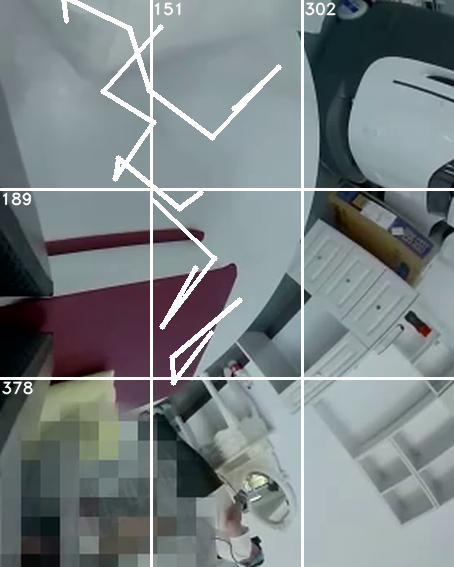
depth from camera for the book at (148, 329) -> Approx. 13.5 centimetres.
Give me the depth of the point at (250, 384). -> Approx. 221.0 centimetres.
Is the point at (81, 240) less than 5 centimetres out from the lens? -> No.
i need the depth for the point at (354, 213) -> Approx. 140.4 centimetres.
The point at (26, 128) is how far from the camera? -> Approx. 7.6 centimetres.
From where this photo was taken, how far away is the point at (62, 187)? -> Approx. 10.1 centimetres.
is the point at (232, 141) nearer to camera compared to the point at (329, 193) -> Yes.
